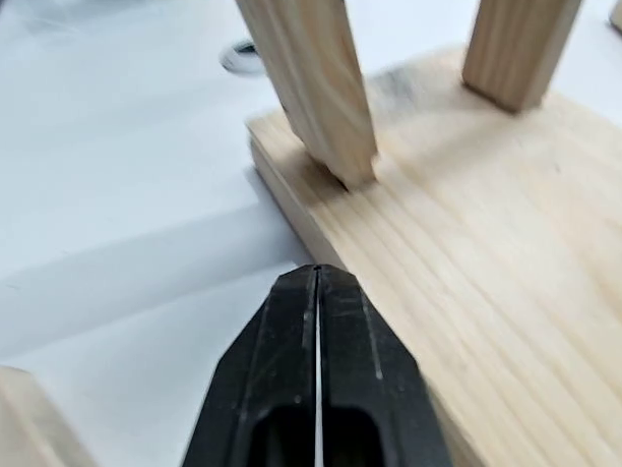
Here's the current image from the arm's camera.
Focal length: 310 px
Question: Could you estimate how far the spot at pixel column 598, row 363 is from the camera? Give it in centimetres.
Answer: about 7.4 cm

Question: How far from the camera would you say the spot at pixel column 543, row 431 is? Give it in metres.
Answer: about 0.067 m

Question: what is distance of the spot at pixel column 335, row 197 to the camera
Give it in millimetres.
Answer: about 118 mm

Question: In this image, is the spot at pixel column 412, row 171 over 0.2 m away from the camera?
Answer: no

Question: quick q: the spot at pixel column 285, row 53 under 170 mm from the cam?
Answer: yes

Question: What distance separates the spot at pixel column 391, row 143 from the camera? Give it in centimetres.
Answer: about 13.5 cm

